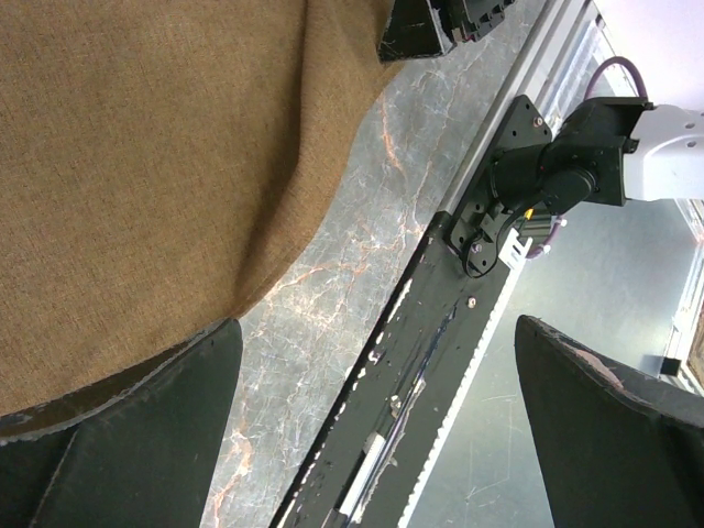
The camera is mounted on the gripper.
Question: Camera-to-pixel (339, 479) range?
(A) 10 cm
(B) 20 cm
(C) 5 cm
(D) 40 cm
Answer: (D) 40 cm

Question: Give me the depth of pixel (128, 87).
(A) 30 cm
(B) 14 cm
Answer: (A) 30 cm

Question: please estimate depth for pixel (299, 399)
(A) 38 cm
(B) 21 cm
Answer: (A) 38 cm

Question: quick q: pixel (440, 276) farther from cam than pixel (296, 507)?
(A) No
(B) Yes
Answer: (B) Yes

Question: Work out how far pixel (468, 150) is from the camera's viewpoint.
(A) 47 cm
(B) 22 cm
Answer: (A) 47 cm

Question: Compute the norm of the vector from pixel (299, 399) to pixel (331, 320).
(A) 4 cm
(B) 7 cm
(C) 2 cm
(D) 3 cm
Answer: (B) 7 cm

